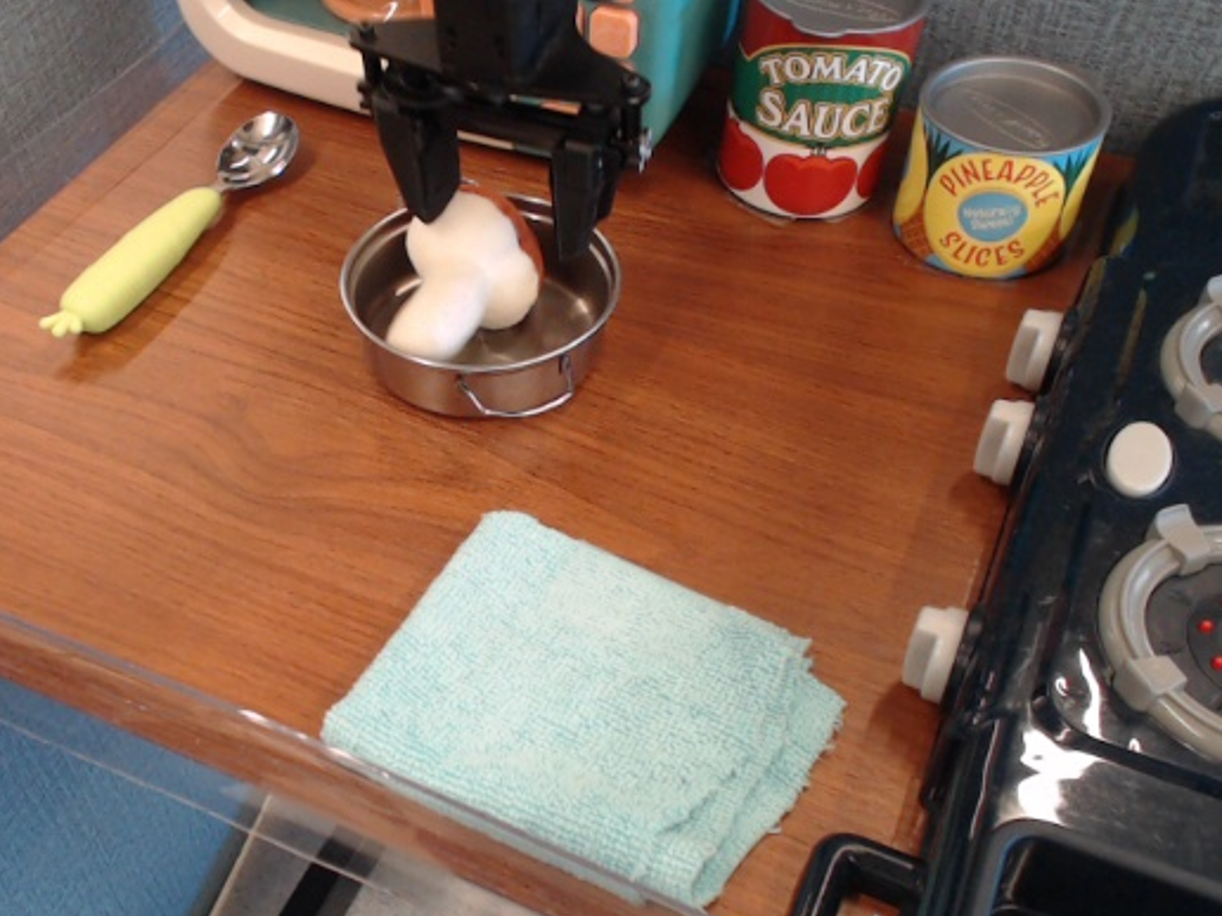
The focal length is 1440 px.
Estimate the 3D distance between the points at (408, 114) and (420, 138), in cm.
1.3
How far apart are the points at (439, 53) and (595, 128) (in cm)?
5.4
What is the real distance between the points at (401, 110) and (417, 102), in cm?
0.6
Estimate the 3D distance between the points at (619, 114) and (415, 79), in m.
0.070
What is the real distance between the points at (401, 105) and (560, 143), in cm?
5.6
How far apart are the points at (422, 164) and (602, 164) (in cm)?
6.7
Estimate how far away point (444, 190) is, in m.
0.511
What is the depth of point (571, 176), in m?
0.457
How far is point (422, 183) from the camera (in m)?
0.493
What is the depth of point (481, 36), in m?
0.434
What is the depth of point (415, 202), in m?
0.501
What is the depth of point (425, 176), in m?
0.493
